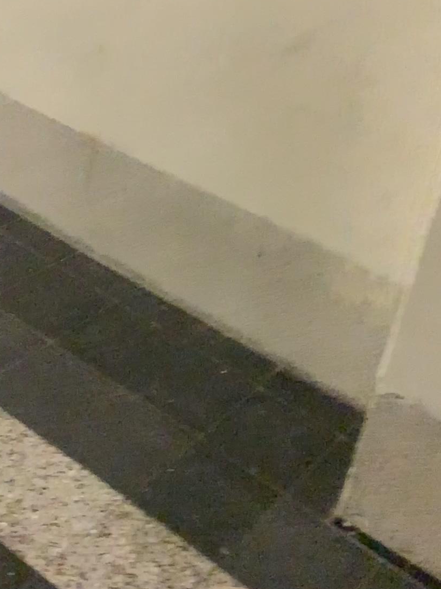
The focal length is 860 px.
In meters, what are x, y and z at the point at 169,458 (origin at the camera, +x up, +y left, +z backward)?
(-0.30, 0.09, -1.58)

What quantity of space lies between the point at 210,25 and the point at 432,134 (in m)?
0.47

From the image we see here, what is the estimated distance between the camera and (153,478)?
1534 millimetres

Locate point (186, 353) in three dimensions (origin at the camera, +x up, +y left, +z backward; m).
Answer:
(-0.12, 0.07, -1.82)

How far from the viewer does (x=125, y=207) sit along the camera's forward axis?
1919 millimetres

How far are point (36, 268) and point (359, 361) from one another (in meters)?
0.80

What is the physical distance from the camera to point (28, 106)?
1.99m

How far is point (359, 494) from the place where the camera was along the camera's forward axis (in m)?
1.47

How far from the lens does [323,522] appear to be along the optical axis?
150cm

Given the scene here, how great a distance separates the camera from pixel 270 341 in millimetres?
1819

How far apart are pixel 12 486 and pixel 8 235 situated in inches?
31.4

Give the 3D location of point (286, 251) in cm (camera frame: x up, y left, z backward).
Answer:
(8, -13, -168)

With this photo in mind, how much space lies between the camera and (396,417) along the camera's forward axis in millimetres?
1348

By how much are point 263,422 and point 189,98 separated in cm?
65

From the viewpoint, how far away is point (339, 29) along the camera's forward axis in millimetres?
1420

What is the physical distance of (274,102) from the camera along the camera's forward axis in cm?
156
